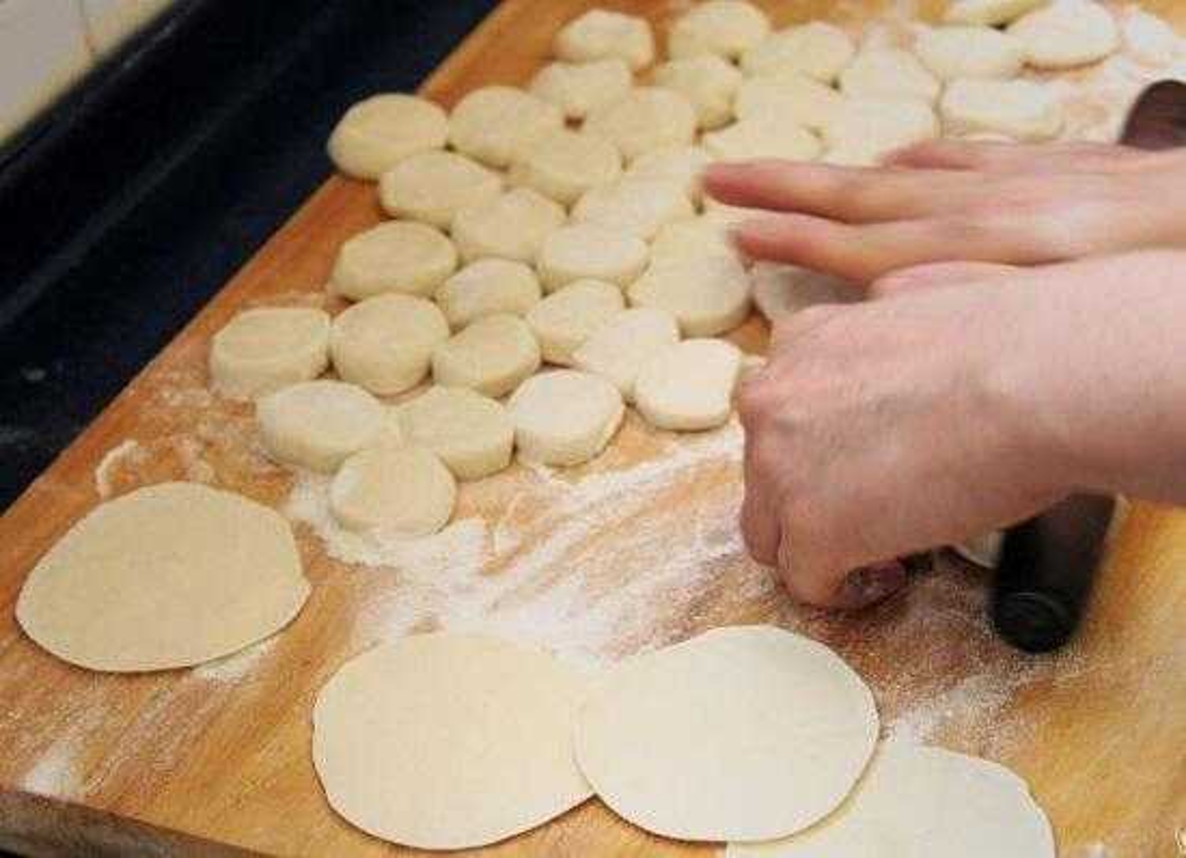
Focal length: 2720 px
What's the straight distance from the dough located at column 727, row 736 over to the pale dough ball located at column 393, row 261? approximately 23.1 centimeters
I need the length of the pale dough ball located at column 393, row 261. approximately 4.1 centimeters
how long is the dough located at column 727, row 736 approximately 8.0 centimeters
